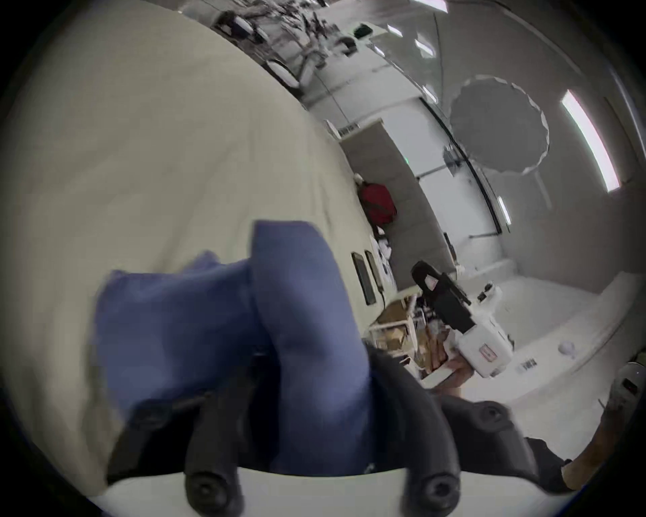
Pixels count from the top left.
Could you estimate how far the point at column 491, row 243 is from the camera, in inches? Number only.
204.4
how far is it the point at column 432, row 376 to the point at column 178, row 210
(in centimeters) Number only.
41.9
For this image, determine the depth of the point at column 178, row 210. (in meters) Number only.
0.153
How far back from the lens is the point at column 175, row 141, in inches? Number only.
6.3
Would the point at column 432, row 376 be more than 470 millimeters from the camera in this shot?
no
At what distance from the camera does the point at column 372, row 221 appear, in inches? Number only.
38.8
